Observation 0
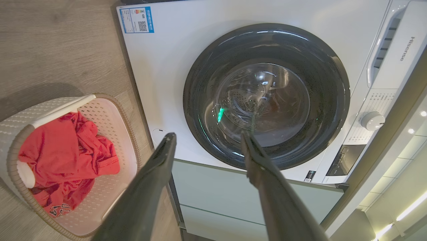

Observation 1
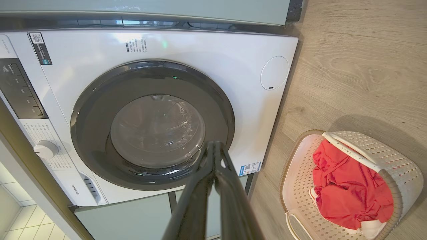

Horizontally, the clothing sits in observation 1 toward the right.
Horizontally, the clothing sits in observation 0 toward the left.
